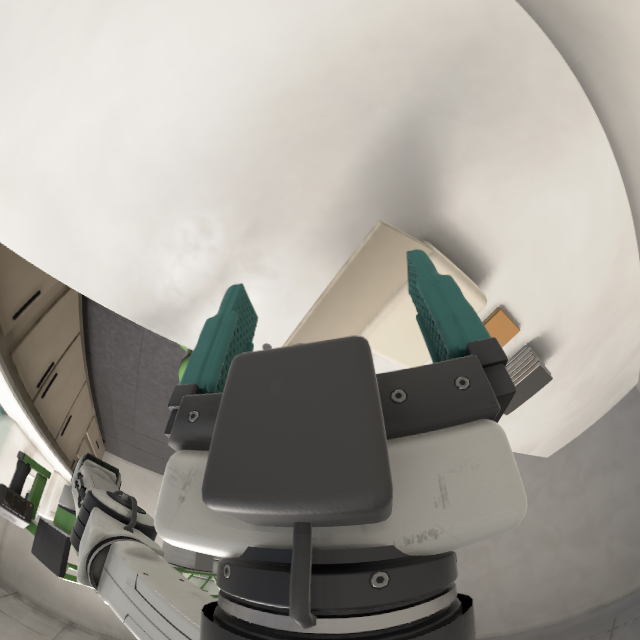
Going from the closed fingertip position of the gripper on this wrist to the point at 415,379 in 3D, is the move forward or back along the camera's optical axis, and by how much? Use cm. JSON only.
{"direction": "back", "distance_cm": 8.8}

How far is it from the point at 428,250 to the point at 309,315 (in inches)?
5.71

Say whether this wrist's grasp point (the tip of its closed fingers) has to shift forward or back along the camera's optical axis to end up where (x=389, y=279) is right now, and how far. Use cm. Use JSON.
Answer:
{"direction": "forward", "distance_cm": 10.1}

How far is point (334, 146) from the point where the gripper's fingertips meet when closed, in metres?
0.185

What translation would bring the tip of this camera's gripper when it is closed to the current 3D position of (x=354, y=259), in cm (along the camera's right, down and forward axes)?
(2.0, -2.3, 3.1)

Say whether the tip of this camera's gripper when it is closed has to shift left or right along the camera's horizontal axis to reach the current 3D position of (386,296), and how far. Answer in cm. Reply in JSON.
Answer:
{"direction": "right", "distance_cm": 6.9}

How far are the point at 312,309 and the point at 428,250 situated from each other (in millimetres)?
142

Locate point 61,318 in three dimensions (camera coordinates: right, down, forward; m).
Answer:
(-1.410, -0.008, 1.016)

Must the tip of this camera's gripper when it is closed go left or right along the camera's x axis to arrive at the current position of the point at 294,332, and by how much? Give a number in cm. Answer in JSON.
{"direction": "left", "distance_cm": 2.5}

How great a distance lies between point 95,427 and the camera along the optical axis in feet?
6.851

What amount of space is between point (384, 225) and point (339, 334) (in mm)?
148

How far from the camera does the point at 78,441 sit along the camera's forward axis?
1627mm

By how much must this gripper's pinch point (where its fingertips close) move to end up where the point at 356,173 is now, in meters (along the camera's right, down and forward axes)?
(0.036, -0.139, 0.108)

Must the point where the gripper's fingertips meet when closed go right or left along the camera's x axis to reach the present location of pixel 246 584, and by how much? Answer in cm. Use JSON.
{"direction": "left", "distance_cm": 1.8}

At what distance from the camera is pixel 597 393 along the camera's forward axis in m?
0.652

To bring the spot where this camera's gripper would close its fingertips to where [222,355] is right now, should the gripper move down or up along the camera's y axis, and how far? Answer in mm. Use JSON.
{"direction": "down", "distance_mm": 35}

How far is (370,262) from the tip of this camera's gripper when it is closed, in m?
0.065

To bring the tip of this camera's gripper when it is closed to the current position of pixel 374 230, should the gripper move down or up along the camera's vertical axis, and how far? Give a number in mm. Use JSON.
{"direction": "up", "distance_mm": 40}

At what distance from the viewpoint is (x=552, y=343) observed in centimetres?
44.5

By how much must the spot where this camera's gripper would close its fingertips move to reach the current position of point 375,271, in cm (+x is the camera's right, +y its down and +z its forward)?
(4.3, -2.1, 6.7)
